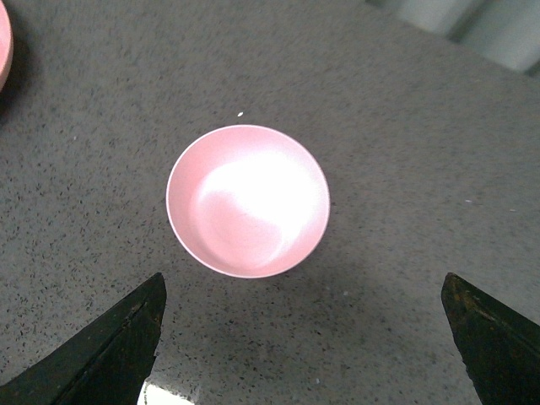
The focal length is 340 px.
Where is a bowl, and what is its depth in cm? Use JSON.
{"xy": [249, 200], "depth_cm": 29.2}
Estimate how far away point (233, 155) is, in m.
0.282
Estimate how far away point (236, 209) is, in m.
0.288
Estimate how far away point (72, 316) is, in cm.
24.1
